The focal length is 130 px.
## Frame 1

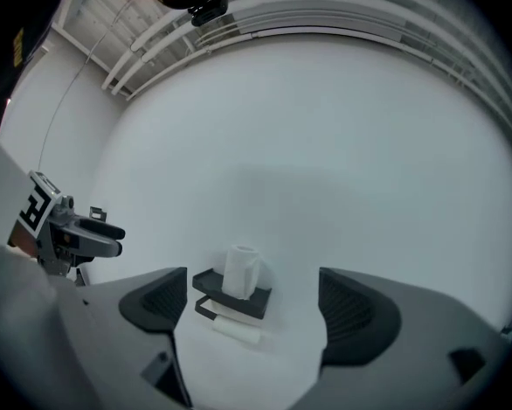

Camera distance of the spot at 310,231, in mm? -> 289 mm
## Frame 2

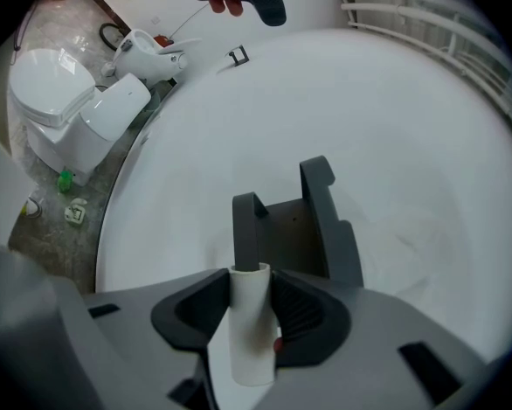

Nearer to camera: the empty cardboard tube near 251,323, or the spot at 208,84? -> The empty cardboard tube near 251,323
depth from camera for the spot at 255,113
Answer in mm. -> 288 mm
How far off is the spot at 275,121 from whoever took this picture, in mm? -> 253 mm
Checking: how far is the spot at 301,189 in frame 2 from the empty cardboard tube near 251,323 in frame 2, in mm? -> 168 mm
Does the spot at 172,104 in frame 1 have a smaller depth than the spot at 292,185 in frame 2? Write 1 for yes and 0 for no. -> 0
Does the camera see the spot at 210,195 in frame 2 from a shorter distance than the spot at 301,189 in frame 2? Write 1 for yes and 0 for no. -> 0
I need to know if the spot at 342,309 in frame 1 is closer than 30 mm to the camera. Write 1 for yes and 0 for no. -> 0
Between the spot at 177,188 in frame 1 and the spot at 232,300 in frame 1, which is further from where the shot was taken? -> The spot at 177,188 in frame 1
